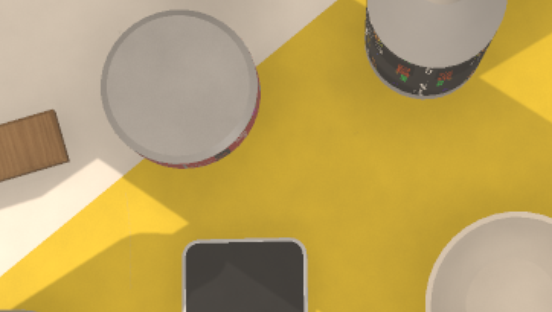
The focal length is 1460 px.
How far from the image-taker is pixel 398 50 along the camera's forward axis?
2.305 feet

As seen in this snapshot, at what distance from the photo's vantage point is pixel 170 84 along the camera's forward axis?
796mm

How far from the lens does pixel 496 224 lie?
788 millimetres

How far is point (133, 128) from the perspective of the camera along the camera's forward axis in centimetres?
79.4

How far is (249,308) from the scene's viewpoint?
80.8 cm

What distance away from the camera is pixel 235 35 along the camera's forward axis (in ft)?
2.625
